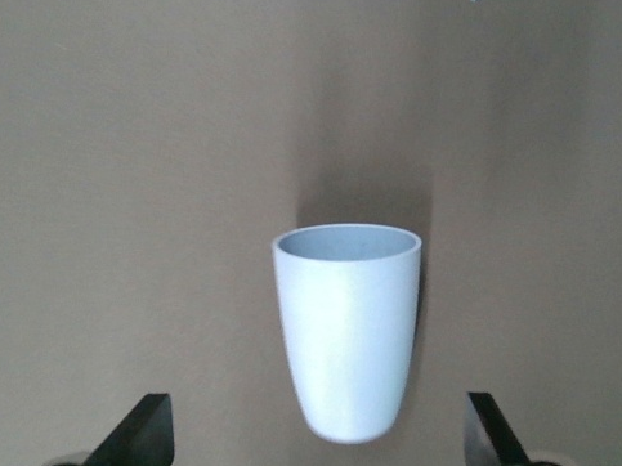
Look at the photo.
[request] From this vantage point, how far off is the point at (435, 246)? Give it in millimeters.
[reply] about 303 mm
[request] camera to the cup at pixel (348, 328) distance pls
Give it in millimeters.
[reply] about 250 mm
[request] distance from camera to the point at (125, 411)? Give it in millimeters.
[reply] about 313 mm
[request] Give the 3D distance separating the cup at pixel (348, 328) and the point at (313, 205). Give it in millimeters.
[reply] about 83 mm
[request] Where along the depth axis is the point at (344, 460), counting from the camera? Give it in millimeters.
[reply] about 319 mm
[request] How far off is the point at (338, 400) from whoever took this picture? Give it in millimeters.
[reply] about 268 mm
[request] What's the camera's distance to the point at (179, 412)? Give it in millimeters.
[reply] about 313 mm
